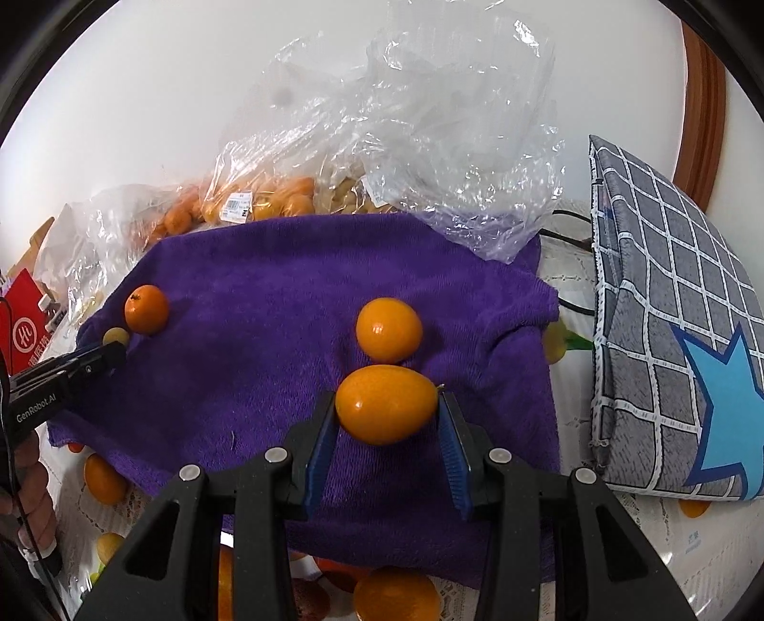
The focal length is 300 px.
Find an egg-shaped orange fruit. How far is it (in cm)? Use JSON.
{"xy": [386, 404], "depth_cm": 10.1}
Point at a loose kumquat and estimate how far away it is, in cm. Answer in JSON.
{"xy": [389, 328], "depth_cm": 14.3}
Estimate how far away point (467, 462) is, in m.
0.07
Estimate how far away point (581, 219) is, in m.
0.24
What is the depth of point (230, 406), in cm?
14.5
